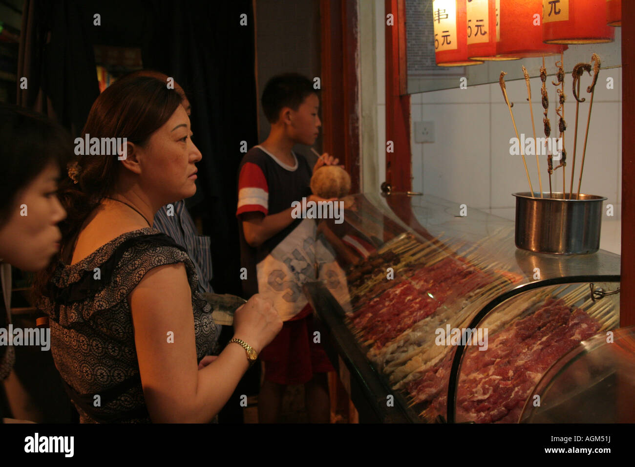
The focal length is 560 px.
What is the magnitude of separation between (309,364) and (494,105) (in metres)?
1.98

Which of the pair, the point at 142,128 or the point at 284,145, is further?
the point at 284,145

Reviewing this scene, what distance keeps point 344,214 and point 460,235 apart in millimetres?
824

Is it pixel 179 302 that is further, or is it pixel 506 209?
pixel 506 209

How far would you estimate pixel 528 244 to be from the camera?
1.36m

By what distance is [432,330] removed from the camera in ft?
4.80

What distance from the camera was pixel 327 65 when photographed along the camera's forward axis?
3.22m

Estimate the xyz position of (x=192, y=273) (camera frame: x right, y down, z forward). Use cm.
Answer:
(-26, 8, 115)

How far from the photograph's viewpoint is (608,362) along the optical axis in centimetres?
87

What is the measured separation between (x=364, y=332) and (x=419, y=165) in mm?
1858

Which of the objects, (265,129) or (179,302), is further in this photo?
(265,129)

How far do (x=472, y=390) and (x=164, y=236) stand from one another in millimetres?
743

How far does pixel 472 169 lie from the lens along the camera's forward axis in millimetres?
3508

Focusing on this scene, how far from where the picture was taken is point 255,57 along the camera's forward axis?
10.3ft

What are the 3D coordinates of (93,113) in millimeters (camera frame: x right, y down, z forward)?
(-491, -263, 1226)

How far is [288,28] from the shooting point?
3248mm

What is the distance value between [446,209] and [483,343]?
1143mm

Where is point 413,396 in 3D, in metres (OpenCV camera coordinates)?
(0.24, 0.40, 1.37)

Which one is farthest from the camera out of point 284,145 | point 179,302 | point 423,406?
point 284,145

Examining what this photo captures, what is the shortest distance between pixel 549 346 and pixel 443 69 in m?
1.62

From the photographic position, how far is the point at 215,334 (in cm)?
132

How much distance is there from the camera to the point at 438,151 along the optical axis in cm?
347

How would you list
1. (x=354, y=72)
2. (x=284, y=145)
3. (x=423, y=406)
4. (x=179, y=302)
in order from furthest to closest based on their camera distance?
1. (x=354, y=72)
2. (x=284, y=145)
3. (x=423, y=406)
4. (x=179, y=302)
